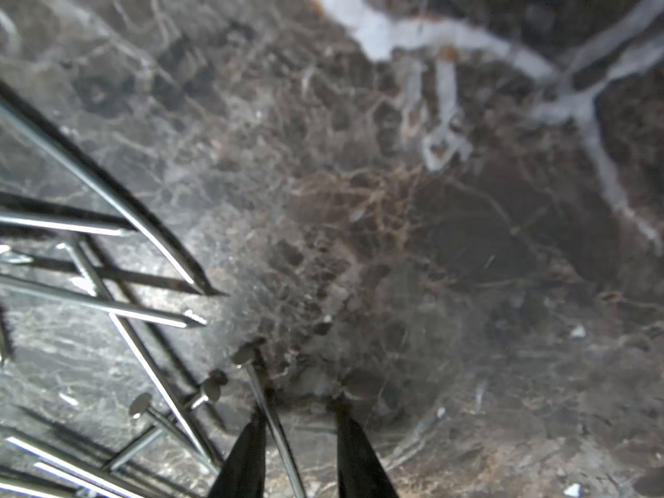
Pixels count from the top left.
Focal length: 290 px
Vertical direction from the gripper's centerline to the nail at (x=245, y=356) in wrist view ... up
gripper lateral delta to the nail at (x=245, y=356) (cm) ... left: 1.6
